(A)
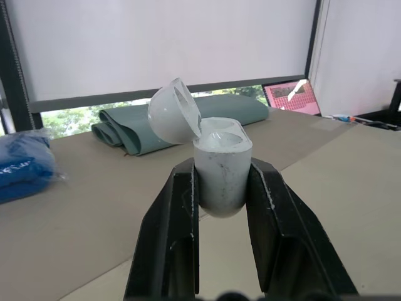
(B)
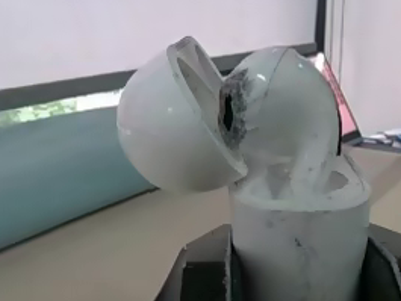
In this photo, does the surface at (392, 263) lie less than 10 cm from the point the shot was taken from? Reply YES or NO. YES
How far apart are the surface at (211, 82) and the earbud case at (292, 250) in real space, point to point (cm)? 2.7
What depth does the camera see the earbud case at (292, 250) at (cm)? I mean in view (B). 7.8
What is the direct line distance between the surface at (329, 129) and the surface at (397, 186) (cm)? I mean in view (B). 47.6
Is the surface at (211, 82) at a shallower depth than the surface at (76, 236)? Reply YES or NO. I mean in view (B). YES
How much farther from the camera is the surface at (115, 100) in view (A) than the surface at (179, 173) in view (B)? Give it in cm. 67.3
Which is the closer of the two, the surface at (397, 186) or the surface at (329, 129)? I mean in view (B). surface at (329, 129)
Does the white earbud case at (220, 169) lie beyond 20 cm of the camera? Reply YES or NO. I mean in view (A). NO
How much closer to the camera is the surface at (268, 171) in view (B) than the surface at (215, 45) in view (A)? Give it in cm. 83.5
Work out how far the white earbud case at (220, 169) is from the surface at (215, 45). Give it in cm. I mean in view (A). 92.8
